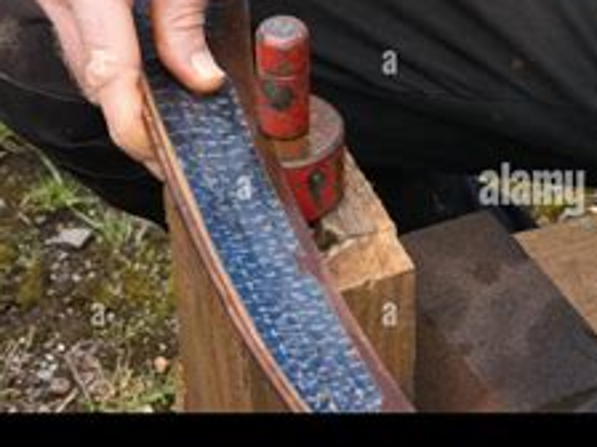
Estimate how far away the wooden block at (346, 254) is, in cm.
158.7
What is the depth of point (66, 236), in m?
2.64
